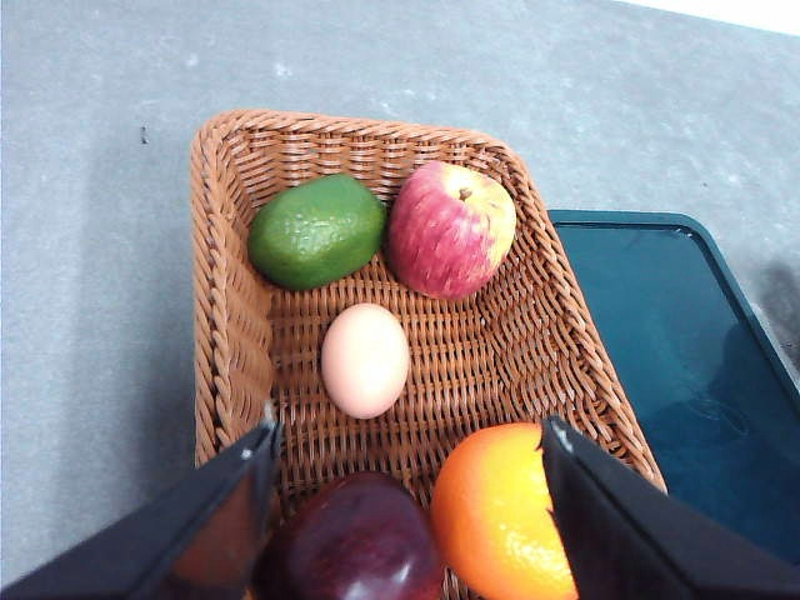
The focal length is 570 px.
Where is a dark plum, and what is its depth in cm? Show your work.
Location: (356, 545)
Edges: (274, 536), (433, 536)
Span in pixels = 433 - 274 = 159 px
Actual span ≈ 6.0 cm
Depth = focal length * actual span / span in pixels = 570 * 6.0 / 159 = 21.5 cm
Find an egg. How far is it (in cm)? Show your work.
Location: (364, 359)
Edges: (366, 303), (366, 419)
Span in pixels = 419 - 303 = 116 px
Actual span ≈ 5.8 cm
Depth = focal length * actual span / span in pixels = 570 * 5.8 / 116 = 28.5 cm
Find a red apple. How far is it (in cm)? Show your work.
Location: (450, 230)
Edges: (424, 294), (474, 170)
Span in pixels = sqrt((474 - 424)^2 + (294 - 170)^2) = 134 px
Actual span ≈ 7.6 cm
Depth = focal length * actual span / span in pixels = 570 * 7.6 / 134 = 32.3 cm
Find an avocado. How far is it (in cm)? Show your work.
Location: (315, 230)
Edges: (251, 262), (382, 203)
Span in pixels = sqrt((382 - 251)^2 + (262 - 203)^2) = 144 px
Actual span ≈ 7.8 cm
Depth = focal length * actual span / span in pixels = 570 * 7.8 / 144 = 30.9 cm
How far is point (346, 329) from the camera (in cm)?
27.9
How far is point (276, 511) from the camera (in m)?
0.253
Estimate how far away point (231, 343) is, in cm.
24.5
